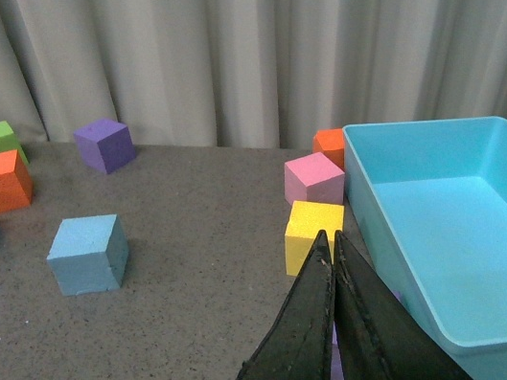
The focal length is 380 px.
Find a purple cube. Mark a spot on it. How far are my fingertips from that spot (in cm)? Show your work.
Where the fingertips would meet: at (318, 240), depth: about 10.0 cm
Purple cube: at (103, 141), depth: about 57.7 cm
Forward = object depth - fingertip depth = 57.7 - 10.0 = 47.7 cm
Right of the fingertips: about -28.9 cm
Down from the fingertips: about -4.4 cm
Straight-line distance = sqrt(forward^2 + right^2 + down^2) = sqrt(47.7^2 + (-28.9)^2 + (-4.4)^2) = 55.9 cm
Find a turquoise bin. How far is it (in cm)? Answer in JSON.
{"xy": [476, 224], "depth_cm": 49.5}
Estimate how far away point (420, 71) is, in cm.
59.4
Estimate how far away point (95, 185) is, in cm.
57.7
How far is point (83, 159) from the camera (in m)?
0.616
